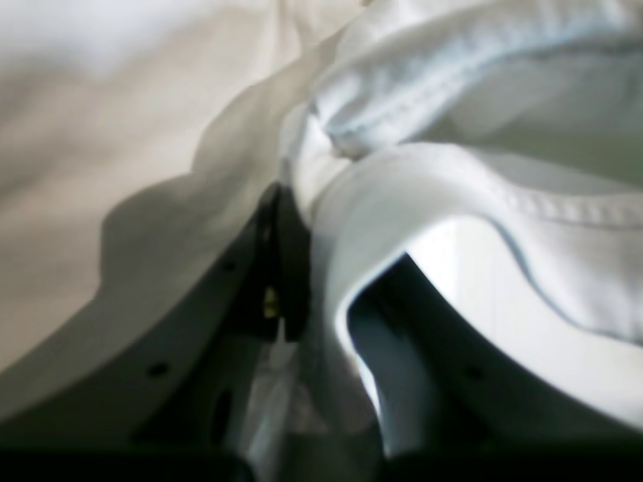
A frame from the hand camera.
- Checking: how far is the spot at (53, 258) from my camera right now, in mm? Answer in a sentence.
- The spot at (53, 258) is at a depth of 107 millimetres.
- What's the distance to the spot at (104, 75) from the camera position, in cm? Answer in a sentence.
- In this image, the depth of the spot at (104, 75) is roughly 11.9 centimetres.
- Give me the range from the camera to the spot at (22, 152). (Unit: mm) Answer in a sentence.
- The range from the camera to the spot at (22, 152) is 103 millimetres.
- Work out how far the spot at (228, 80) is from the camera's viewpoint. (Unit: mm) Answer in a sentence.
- The spot at (228, 80) lies at roughly 150 millimetres from the camera.
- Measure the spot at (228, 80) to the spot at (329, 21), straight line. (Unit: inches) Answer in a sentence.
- The distance separating the spot at (228, 80) and the spot at (329, 21) is roughly 3.0 inches.
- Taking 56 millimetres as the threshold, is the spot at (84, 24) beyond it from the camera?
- Yes
